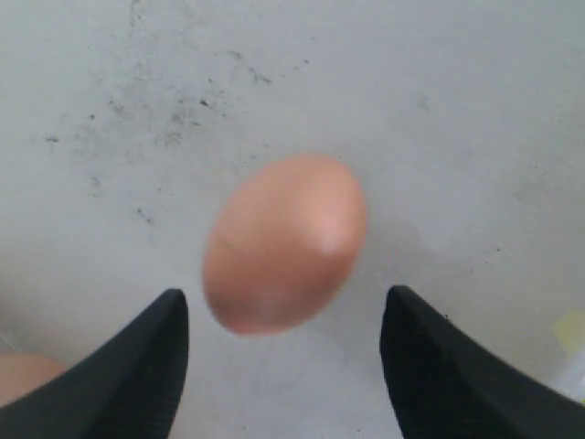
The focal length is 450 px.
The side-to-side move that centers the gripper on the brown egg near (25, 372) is 3 in to the left.
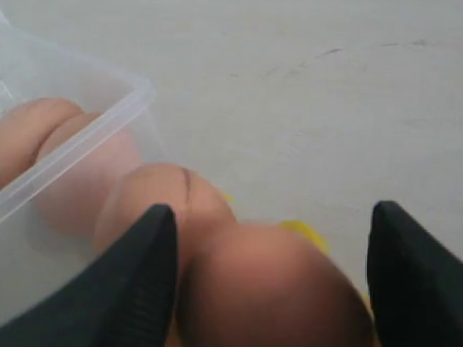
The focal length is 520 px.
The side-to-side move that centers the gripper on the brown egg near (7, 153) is 5 in to the left.
